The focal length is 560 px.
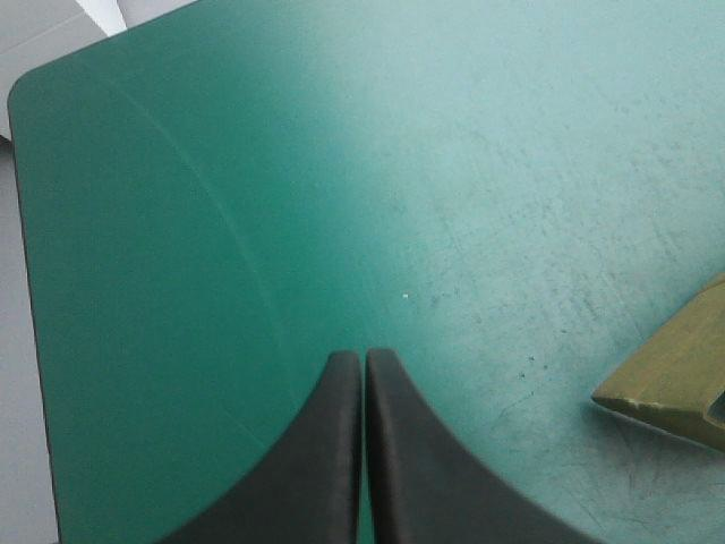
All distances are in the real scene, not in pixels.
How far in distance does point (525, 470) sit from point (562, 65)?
0.311 metres

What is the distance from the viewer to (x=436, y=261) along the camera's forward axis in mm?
426

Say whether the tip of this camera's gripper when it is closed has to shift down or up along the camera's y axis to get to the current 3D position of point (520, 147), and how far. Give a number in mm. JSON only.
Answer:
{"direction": "up", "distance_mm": 107}

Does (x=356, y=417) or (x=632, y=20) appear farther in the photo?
(x=632, y=20)

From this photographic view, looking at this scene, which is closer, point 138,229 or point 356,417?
point 356,417

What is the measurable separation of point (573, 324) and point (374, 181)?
18.6 centimetres

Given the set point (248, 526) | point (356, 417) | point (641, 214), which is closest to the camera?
point (248, 526)

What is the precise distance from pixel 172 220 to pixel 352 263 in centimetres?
16.6

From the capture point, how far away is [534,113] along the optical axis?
1.469ft

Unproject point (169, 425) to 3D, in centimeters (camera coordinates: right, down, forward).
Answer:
(-14.3, 13.8, 43.0)

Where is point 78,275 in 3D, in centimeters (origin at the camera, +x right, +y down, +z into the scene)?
(-24.0, 2.7, 48.6)

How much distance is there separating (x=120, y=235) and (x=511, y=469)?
1.196 feet

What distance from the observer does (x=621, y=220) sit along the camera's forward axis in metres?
0.408

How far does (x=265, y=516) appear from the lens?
0.063m

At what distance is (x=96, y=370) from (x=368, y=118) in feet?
0.997

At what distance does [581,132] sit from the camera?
0.435 meters

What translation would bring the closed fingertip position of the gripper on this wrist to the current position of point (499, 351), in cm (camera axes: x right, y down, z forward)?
(9.9, 4.5, 27.8)

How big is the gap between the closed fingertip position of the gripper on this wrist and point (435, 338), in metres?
0.297

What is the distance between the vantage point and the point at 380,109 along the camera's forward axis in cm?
47.7

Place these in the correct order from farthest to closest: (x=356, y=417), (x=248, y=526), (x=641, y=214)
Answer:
1. (x=641, y=214)
2. (x=356, y=417)
3. (x=248, y=526)

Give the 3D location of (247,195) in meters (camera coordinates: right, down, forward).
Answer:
(-0.094, -0.042, 0.477)

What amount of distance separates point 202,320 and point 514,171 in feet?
0.897

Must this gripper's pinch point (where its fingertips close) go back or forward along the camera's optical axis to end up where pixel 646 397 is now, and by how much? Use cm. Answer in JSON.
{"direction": "forward", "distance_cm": 20.8}

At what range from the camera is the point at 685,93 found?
428 mm

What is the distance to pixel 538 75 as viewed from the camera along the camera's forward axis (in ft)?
1.501

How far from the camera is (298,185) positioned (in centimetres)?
47.0

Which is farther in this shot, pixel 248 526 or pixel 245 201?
pixel 245 201
